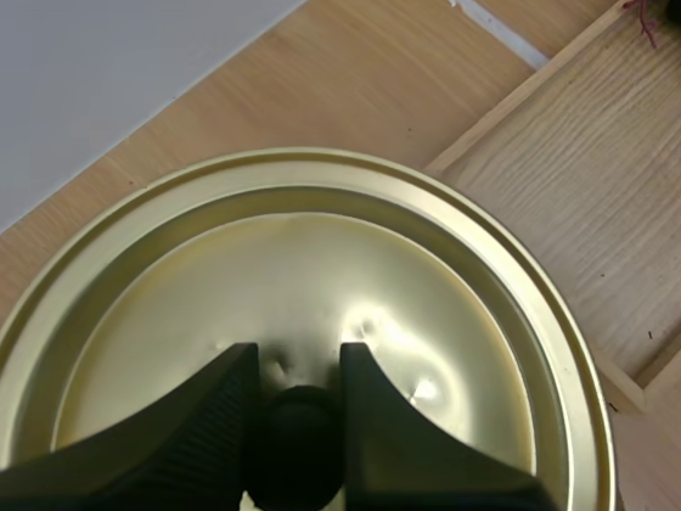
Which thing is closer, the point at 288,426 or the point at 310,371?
the point at 288,426

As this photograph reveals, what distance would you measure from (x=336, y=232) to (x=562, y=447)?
0.297 ft

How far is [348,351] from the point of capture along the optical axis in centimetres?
12.1

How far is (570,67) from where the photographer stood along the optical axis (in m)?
0.284

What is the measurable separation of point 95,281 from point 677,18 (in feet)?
1.117

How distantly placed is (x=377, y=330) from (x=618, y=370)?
5.89 inches

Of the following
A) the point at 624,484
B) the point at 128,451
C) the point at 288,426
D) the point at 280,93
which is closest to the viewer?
the point at 128,451

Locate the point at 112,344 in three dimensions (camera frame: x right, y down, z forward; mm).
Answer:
(-69, 27, 144)

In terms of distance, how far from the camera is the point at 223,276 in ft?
0.485

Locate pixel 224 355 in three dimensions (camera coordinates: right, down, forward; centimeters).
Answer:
(-2.9, 2.5, 11.9)

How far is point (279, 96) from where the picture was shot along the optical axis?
298 millimetres

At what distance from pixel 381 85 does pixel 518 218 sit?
0.119 metres

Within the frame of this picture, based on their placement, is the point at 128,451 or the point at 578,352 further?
the point at 578,352

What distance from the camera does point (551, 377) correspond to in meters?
0.136

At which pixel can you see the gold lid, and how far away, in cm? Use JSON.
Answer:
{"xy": [319, 260], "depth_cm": 14.9}

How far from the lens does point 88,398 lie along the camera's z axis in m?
0.141

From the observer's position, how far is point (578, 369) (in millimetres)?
135

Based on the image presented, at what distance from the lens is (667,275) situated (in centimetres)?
25.0
